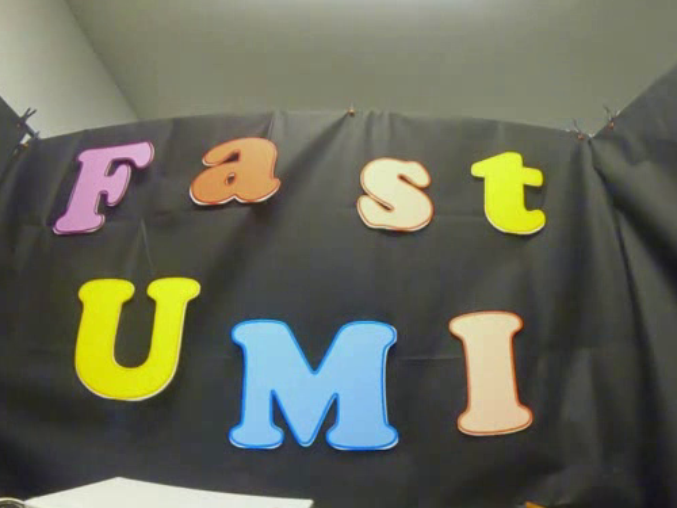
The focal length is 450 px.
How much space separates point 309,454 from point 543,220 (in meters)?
0.836

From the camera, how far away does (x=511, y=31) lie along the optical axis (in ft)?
6.337

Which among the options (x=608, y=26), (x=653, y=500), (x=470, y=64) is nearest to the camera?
(x=653, y=500)

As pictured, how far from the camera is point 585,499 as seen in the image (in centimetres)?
65.1

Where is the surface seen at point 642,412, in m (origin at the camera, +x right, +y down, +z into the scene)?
(0.636, 0.354, 0.690)

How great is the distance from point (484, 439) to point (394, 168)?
76.6 cm

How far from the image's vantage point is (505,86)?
231.0 centimetres

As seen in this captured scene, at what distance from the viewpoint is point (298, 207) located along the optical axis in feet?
3.429

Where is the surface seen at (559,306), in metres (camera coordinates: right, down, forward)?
(0.498, 0.122, 0.885)

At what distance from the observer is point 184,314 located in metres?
0.922

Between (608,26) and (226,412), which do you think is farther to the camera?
(608,26)

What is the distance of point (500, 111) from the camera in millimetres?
2512

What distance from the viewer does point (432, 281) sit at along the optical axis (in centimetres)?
94.4

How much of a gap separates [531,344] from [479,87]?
2.106m

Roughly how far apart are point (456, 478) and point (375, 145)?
941 mm

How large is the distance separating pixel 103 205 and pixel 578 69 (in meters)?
2.403

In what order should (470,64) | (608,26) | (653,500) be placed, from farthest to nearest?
(470,64)
(608,26)
(653,500)

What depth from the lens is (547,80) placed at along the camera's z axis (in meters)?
2.171

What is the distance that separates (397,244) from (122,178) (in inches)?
30.30

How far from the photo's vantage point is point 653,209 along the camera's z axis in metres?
0.814

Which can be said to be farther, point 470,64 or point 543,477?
point 470,64

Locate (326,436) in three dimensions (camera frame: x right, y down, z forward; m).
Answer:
(-0.031, 0.408, 0.794)
